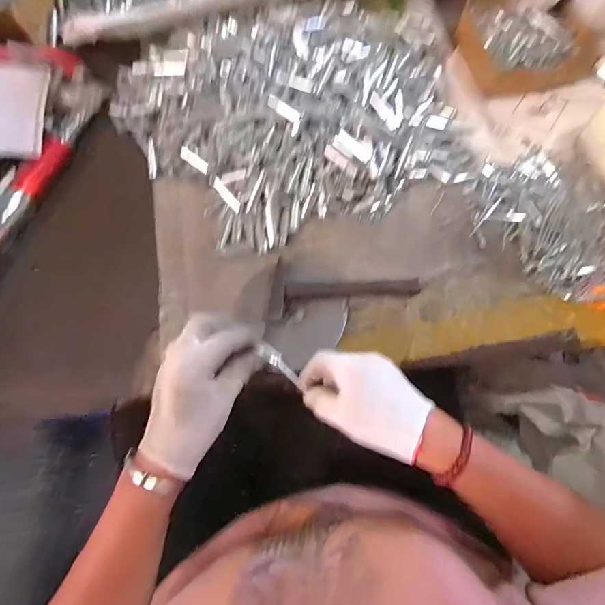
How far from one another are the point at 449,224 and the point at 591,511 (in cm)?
32.3

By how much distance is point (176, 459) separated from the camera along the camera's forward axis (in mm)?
385

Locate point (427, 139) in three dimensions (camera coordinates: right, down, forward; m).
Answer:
(0.174, -0.228, 0.500)

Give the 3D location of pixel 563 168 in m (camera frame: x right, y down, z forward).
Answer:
(0.360, -0.185, 0.481)

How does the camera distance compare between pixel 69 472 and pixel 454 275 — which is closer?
pixel 454 275

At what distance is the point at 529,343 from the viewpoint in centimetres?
42.9

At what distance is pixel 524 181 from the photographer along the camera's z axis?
483mm

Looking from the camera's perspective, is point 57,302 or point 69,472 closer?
point 57,302

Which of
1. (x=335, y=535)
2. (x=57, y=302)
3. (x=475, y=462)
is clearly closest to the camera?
(x=335, y=535)

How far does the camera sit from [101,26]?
0.54 m

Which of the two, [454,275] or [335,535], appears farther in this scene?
[454,275]

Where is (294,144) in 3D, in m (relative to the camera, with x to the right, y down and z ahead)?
(-0.007, -0.202, 0.476)

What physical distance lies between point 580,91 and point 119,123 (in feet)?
2.30

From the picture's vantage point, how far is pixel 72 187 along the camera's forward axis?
560 millimetres

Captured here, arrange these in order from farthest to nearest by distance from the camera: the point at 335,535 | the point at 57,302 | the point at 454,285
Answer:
the point at 57,302, the point at 454,285, the point at 335,535

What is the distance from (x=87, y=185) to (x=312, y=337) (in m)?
0.39

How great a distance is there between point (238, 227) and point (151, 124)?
0.647 ft

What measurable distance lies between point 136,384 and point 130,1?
61.2 cm

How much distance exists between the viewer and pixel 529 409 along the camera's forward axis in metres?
0.68

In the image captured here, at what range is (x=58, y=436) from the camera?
68.4cm

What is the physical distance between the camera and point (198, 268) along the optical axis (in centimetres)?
50.1

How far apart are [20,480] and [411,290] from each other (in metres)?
0.63

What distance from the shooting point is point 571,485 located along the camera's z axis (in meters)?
0.67
